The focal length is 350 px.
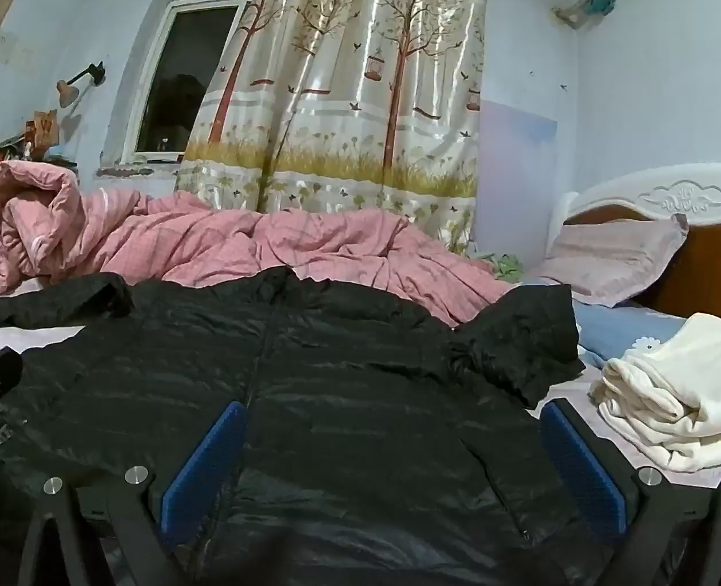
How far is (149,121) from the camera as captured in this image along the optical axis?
145.6 centimetres

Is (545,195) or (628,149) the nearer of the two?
(628,149)

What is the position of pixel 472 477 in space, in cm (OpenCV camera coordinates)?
(7.5, 12.7, 21.0)

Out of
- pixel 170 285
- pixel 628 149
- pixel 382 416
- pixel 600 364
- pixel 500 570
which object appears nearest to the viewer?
pixel 500 570

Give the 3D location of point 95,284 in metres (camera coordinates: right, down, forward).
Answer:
(-0.401, -0.014, 0.419)

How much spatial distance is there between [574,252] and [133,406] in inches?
47.47

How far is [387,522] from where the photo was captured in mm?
159

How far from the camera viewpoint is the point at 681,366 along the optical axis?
0.932ft

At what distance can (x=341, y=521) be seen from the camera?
15.7cm

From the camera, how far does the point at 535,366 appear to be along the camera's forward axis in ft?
1.330

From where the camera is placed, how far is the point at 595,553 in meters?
0.123

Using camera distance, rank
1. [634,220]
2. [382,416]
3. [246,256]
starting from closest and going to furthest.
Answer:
[382,416] < [246,256] < [634,220]

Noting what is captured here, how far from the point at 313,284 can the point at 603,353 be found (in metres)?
0.526

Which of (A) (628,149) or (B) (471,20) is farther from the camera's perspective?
(B) (471,20)

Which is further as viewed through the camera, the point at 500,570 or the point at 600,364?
the point at 600,364

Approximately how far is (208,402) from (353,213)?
715 millimetres

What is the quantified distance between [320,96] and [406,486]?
1.349 meters

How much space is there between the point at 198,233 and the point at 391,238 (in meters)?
0.477

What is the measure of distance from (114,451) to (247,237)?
25.40 inches

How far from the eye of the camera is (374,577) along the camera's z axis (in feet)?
0.404

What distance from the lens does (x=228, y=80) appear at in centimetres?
115.6

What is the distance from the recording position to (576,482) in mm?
75

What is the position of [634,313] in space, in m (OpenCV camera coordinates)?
(0.581, 0.042, 0.585)
